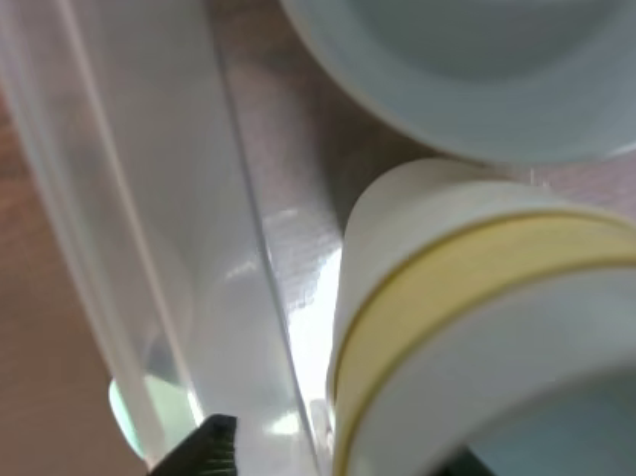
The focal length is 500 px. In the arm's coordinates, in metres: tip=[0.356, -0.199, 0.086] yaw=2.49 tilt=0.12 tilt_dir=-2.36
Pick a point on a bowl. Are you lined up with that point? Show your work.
Bowl: pixel (525, 67)
Going straight down, the gripper lands at: (306, 271)
Offset right in the picture ≈ 0.070 m
Offset up in the picture ≈ 0.071 m
Picture right, in the arm's axes = (cos(yaw), sin(yaw)) = (cos(2.49), sin(2.49)) = (-0.795, 0.606)
Picture up, in the arm's axes = (-sin(yaw), cos(yaw)) = (-0.606, -0.795)
Move = offset right · picture right + offset up · picture up = 0.070 · (-0.795, 0.606) + 0.071 · (-0.606, -0.795) = (-0.099, -0.014) m
Goal = tip + move = (0.356, -0.199) + (-0.099, -0.014) = (0.257, -0.213) m
Length of the move = √((-0.099)² + (-0.014)²) = 0.100 m
Lined up (within 0.02 m)? 0.100 ≥ 0.02, so no
